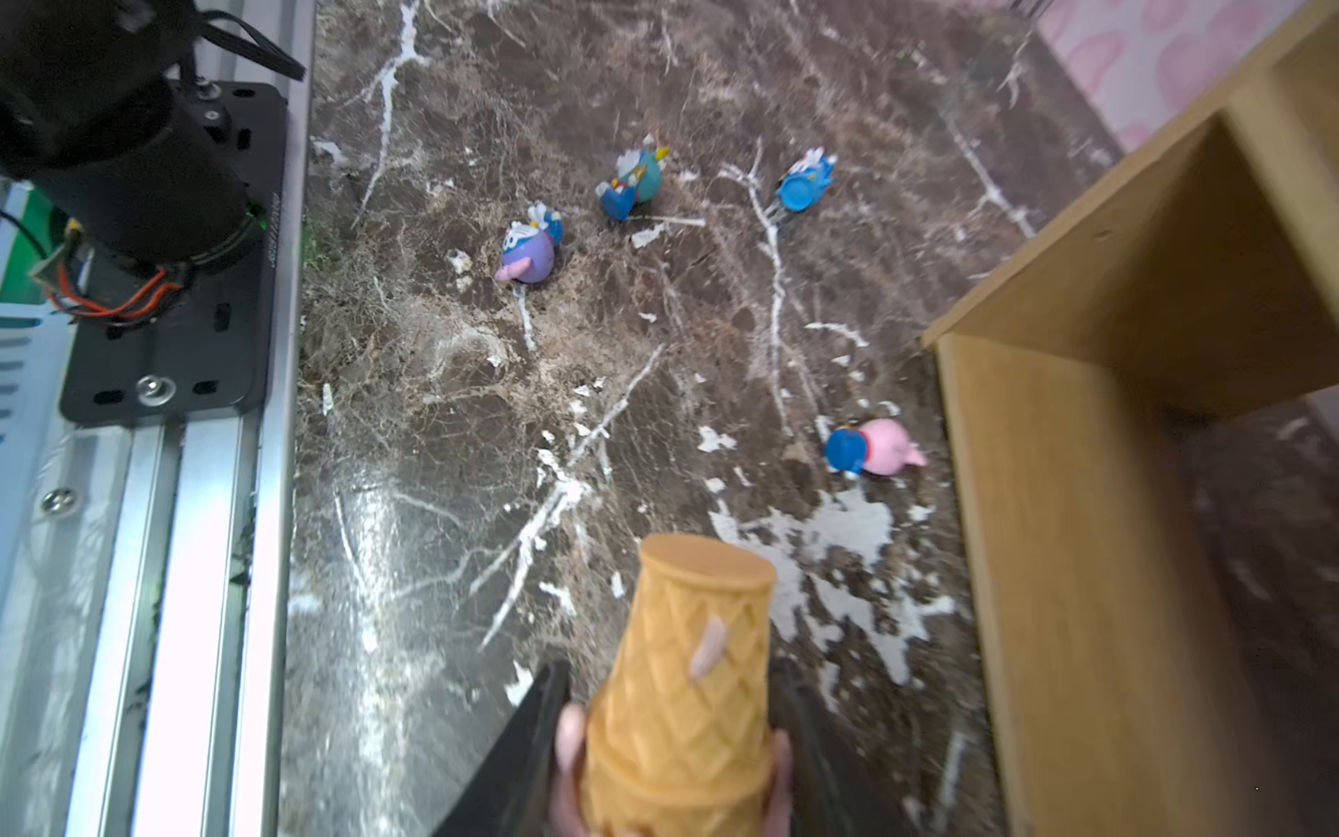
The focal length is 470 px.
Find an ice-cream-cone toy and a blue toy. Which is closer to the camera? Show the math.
Ice-cream-cone toy: pixel (676, 774), depth ~ 6.0 cm
Blue toy: pixel (806, 181), depth ~ 32.1 cm
Compare the depths: 6.0 < 32.1
Closer: ice-cream-cone toy
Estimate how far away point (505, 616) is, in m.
0.210
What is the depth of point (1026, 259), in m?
0.244
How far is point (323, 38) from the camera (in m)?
0.316
